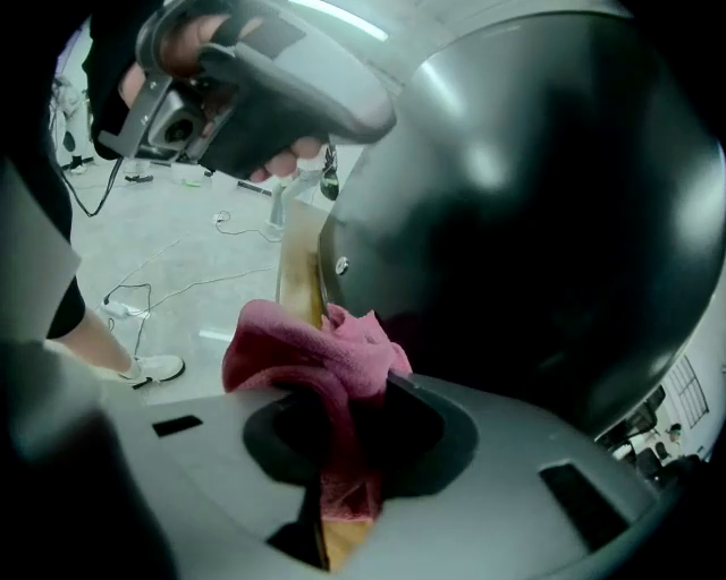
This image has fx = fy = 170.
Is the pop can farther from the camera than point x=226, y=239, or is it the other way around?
No pop can visible.

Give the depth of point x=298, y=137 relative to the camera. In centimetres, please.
7.7 cm.

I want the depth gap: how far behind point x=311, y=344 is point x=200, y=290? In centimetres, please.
80.0 cm.

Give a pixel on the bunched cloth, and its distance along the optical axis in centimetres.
x=322, y=360, 8.5 cm

